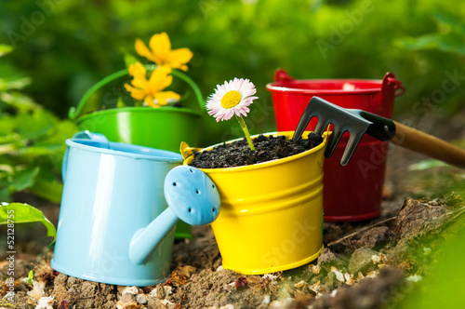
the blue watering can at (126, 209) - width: 98 millimetres
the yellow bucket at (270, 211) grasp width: 88 millimetres
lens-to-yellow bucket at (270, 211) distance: 392 millimetres
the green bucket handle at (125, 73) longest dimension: 88 millimetres
